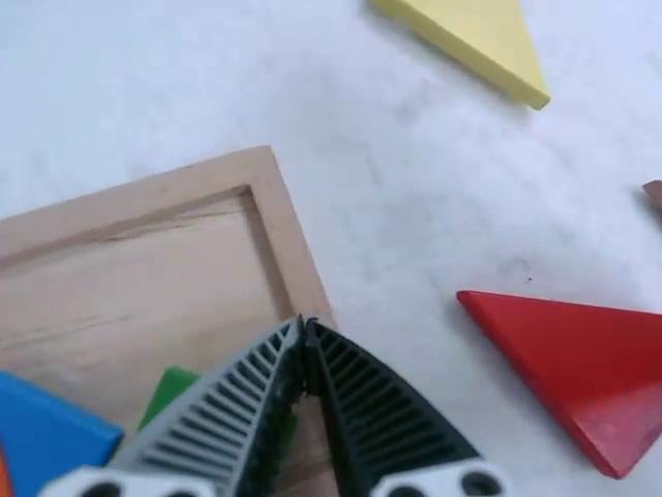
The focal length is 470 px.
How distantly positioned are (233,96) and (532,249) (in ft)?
0.344

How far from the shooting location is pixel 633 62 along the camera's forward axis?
0.170 m

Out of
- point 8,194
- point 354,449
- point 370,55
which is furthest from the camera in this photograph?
point 370,55

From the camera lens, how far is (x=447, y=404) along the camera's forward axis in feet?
0.445

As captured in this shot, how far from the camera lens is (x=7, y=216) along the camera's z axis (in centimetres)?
12.7

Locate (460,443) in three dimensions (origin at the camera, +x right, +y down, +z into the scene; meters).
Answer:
(0.023, 0.034, 0.083)

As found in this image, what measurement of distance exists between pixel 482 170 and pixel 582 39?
0.220 feet

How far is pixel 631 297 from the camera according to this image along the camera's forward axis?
15.0 centimetres

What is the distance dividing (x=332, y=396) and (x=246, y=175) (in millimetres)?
70

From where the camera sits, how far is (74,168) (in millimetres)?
132

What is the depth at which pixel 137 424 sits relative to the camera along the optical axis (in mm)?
122

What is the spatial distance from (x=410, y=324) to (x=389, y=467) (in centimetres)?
6.2

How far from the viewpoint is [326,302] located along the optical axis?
135 mm

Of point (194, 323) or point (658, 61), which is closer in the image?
point (194, 323)

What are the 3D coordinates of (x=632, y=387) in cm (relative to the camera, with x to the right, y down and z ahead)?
(8.7, 3.9, 13.5)

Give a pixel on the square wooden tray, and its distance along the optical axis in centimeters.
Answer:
(280, 211), 13.7 centimeters

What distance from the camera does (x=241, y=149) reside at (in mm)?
141

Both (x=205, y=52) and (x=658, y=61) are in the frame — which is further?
(x=658, y=61)
